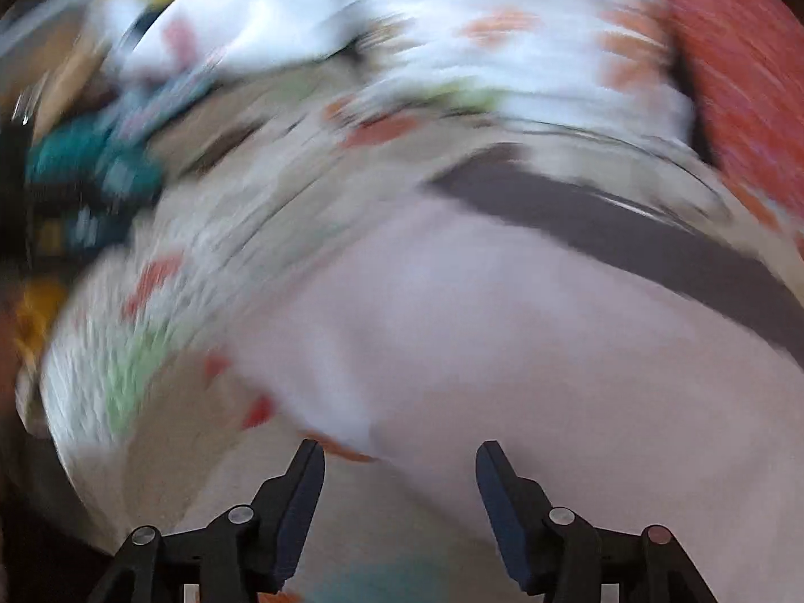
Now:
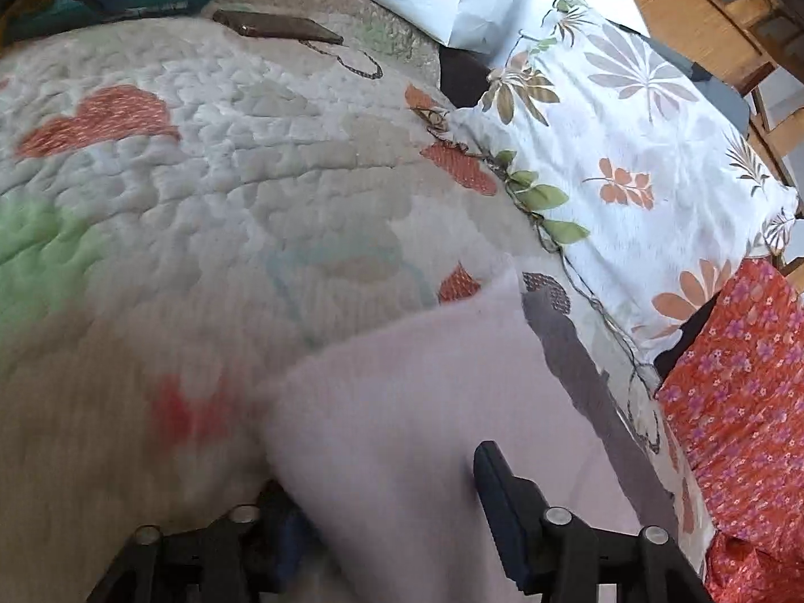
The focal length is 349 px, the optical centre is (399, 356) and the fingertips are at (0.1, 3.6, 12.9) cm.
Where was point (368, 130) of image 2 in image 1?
[298, 167]
